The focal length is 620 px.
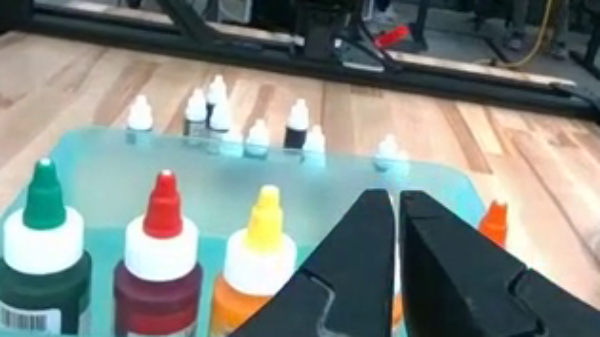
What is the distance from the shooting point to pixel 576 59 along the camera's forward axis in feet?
15.167

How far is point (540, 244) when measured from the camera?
46.9 cm

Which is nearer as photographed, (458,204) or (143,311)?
(143,311)

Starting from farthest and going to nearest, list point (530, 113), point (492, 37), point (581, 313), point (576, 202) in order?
point (492, 37) → point (530, 113) → point (576, 202) → point (581, 313)

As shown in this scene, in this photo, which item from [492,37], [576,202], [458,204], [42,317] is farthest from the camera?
[492,37]

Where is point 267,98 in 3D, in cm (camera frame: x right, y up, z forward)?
(-3.4, 7.7, 67.2)

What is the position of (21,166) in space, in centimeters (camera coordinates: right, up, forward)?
(-20.2, 0.2, 46.9)

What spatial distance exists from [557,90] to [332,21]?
0.319 meters

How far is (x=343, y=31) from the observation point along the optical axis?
29.23 inches

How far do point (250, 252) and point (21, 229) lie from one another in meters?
0.084

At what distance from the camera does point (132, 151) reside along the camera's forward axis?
0.396 m

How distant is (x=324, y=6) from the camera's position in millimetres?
711

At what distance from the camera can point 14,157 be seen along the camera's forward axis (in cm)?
48.2

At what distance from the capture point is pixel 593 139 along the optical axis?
703 millimetres

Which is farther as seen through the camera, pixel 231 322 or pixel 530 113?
pixel 530 113

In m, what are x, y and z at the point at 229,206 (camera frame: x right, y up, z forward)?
(-0.045, -0.024, 0.416)

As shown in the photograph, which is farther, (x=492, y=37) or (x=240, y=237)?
(x=492, y=37)

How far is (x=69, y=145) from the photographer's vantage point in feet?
1.246

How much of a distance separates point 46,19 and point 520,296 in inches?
30.62

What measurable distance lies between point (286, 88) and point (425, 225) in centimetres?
62.5

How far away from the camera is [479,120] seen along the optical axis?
701mm

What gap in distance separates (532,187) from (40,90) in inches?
18.47

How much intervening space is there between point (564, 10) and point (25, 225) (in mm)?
4862
